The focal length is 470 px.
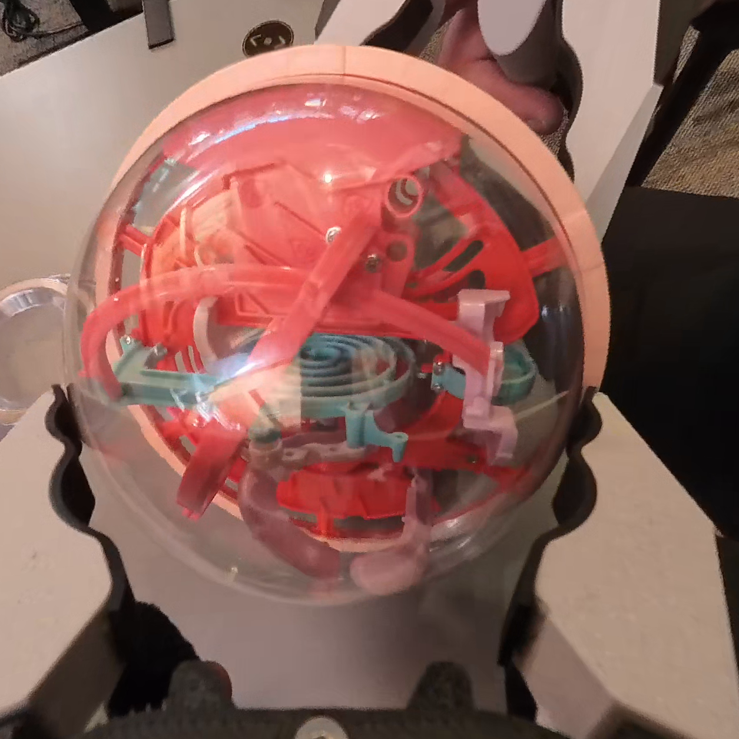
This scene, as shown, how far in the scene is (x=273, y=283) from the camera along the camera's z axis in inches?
4.03

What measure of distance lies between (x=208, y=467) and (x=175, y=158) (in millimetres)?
71

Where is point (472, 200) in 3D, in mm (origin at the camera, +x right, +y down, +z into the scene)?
(22, -36, 112)

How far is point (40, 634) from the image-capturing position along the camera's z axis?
0.06 m

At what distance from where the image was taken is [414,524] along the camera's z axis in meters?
0.11

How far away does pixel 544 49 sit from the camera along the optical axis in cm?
19.8

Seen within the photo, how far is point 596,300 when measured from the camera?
12.0 centimetres

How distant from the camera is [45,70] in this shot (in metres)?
0.35

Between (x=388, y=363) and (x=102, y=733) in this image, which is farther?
(x=388, y=363)

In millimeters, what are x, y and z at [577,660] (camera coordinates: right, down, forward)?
(26, 38, 60)

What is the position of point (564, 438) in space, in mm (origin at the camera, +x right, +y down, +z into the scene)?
(48, 19, 122)

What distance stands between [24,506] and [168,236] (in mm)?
64

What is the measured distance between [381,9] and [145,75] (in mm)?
232

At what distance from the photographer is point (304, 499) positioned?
4.20 inches

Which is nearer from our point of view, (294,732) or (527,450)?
(294,732)

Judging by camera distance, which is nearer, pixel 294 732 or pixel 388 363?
pixel 294 732

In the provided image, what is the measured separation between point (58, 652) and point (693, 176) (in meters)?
1.32

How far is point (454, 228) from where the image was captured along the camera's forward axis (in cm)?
11.1

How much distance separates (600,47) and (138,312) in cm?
15.3

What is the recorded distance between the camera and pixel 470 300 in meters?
0.11

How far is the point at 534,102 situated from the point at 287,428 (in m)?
0.18
